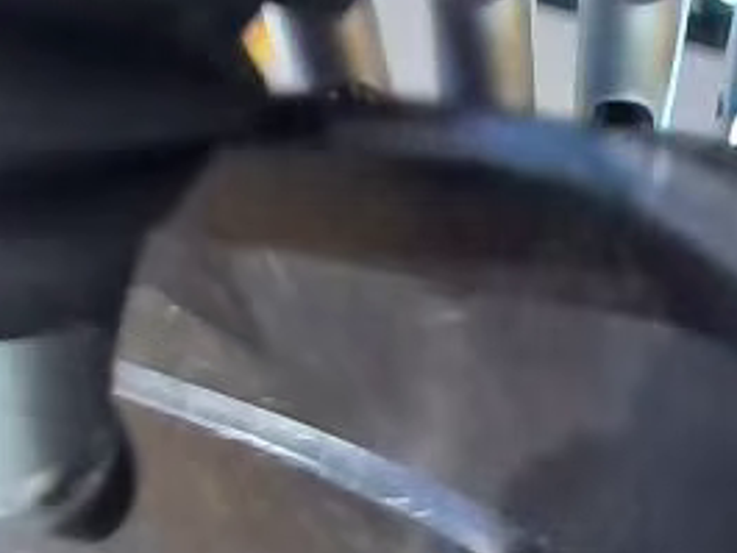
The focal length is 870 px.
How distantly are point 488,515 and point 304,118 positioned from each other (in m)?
0.055

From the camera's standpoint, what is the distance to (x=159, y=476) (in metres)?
0.155

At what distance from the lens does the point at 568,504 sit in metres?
0.106

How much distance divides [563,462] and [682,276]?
0.040 m

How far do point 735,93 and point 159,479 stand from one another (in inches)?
4.46

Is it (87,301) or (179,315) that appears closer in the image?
(87,301)

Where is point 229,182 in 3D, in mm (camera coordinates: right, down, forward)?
(-18, -12, 126)

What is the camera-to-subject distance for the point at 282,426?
13.4cm

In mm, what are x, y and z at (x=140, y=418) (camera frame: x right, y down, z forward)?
(-37, 24, 151)

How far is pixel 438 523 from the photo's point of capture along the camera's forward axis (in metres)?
0.119

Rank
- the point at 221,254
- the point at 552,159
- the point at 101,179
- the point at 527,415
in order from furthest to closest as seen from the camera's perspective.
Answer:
the point at 221,254, the point at 527,415, the point at 552,159, the point at 101,179

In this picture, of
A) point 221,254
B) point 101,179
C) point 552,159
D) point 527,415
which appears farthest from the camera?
point 221,254

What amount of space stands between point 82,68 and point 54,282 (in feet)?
0.050

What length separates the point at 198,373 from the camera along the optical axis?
142 millimetres

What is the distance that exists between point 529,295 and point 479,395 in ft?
0.060

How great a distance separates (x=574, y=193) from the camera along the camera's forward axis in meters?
0.080

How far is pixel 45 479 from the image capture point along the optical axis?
80 millimetres

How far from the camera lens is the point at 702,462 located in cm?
8.6

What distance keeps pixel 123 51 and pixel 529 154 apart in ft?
0.126

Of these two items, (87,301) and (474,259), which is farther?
(474,259)

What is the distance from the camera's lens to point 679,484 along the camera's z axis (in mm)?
93

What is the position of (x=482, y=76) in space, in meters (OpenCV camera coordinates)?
(0.015, -0.026, 0.120)

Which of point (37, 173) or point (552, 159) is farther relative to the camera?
point (552, 159)
